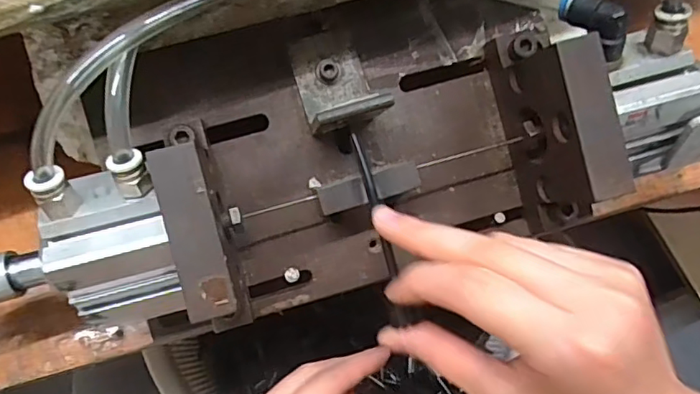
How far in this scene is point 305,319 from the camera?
48.4cm

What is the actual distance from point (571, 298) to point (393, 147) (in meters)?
0.135

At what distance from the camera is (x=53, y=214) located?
22.1 cm

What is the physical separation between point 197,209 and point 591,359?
0.149 m

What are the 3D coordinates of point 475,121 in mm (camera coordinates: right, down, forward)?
(68, -41, 306)

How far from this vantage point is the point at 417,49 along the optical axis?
0.301 metres

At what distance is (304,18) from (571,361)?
0.684 feet

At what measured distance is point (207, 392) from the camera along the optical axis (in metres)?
0.485

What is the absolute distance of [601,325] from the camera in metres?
0.183

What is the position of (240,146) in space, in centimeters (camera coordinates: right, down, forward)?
(-5.8, -2.6, 28.9)

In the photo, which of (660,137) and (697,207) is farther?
(697,207)

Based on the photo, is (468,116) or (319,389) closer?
(319,389)

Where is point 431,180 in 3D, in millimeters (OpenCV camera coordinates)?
(44, -9, 302)

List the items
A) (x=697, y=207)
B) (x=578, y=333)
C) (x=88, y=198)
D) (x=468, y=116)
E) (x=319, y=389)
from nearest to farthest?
(x=578, y=333) → (x=88, y=198) → (x=319, y=389) → (x=468, y=116) → (x=697, y=207)

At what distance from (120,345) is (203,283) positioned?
115 mm

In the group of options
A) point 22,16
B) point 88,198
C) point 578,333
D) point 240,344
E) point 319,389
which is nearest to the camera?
point 578,333

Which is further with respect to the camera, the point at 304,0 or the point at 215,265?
the point at 304,0

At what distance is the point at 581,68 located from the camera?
9.42 inches

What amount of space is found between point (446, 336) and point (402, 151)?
10.8 centimetres

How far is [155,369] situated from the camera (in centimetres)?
45.9

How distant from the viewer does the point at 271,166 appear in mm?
290

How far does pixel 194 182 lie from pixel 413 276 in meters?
0.093

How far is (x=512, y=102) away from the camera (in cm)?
29.2
